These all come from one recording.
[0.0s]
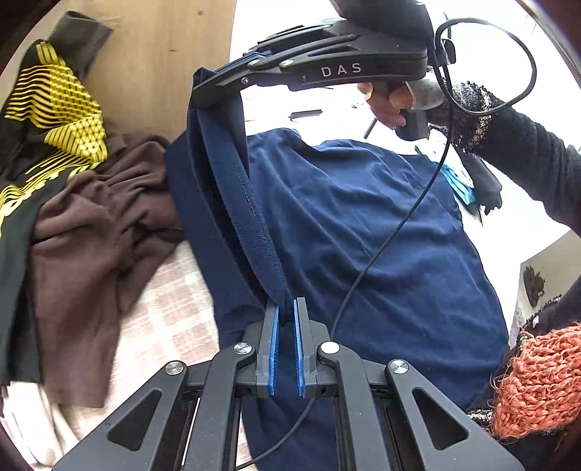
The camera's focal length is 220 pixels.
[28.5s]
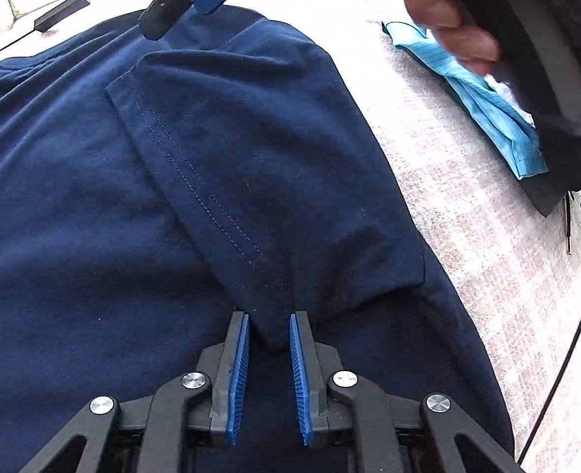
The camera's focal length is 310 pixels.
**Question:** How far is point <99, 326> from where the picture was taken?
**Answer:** 4.6 in.

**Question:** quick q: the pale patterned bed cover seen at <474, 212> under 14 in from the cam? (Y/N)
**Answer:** Y.

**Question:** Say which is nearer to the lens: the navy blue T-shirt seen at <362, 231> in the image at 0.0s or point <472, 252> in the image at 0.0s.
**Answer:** The navy blue T-shirt seen at <362, 231> in the image at 0.0s.

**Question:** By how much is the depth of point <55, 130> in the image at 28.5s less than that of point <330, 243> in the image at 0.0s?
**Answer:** 4.0 in.

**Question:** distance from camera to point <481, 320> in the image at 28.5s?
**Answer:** 6.1 in.

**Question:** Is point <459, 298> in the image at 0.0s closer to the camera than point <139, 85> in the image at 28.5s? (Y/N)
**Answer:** N.

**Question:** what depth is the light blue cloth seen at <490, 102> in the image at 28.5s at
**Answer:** 8.4 in.

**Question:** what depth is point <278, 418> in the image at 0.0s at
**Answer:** 5.4 in.

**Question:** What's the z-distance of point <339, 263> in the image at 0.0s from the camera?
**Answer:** 9.5 in.

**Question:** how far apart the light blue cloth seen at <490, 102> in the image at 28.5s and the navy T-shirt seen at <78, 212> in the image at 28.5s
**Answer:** 12.6 in.

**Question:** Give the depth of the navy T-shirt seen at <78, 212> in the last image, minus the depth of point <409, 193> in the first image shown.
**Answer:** -8.9 in.

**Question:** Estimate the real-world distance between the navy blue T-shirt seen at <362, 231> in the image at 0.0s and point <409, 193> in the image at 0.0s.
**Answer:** 6.6 in.

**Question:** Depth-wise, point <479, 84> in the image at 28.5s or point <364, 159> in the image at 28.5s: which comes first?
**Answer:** Point <364, 159> in the image at 28.5s.

